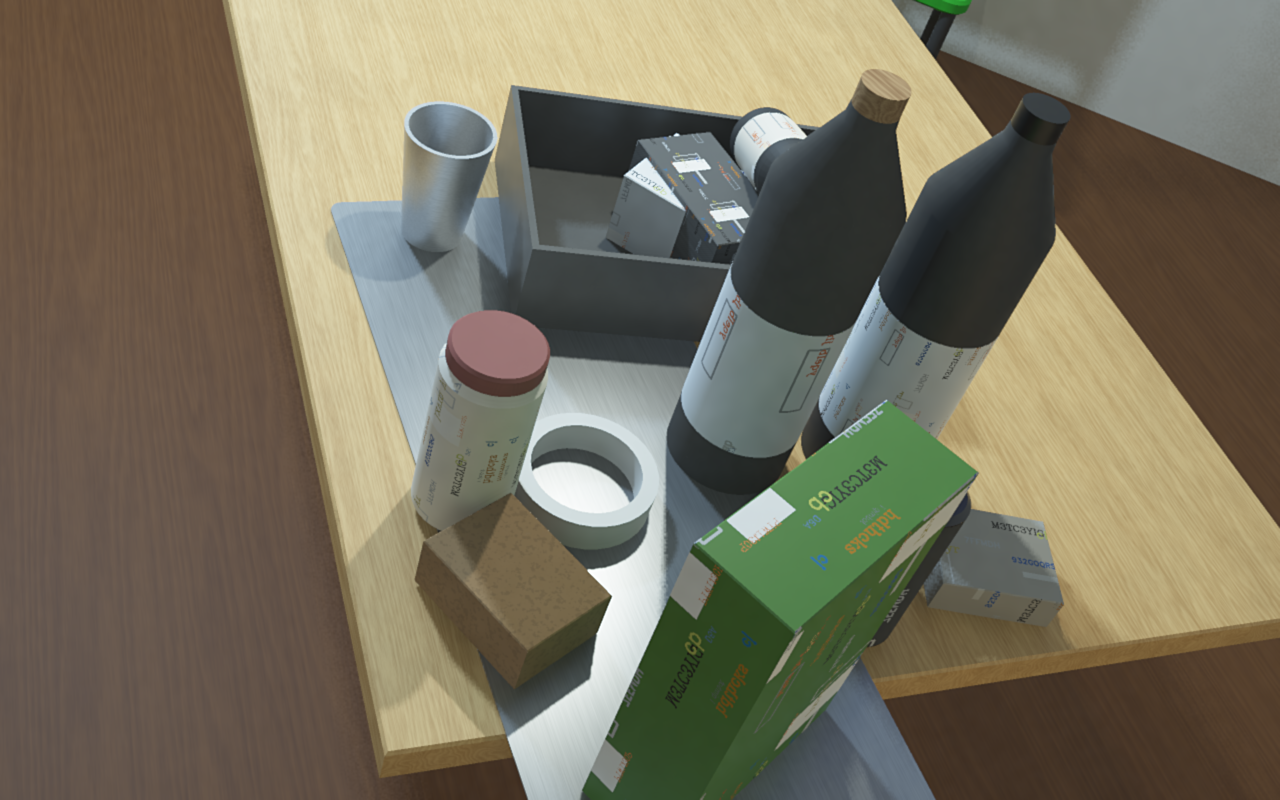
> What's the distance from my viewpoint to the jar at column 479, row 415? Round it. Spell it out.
eighty centimetres
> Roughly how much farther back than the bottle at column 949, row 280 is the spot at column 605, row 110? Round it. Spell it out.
twenty-eight centimetres
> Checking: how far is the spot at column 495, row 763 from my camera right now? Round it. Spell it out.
one hundred seventy-seven centimetres
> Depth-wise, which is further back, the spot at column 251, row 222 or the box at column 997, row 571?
the spot at column 251, row 222
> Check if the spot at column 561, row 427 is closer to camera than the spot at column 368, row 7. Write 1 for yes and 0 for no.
1
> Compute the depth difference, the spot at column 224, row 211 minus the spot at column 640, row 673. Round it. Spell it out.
one hundred sixty-six centimetres
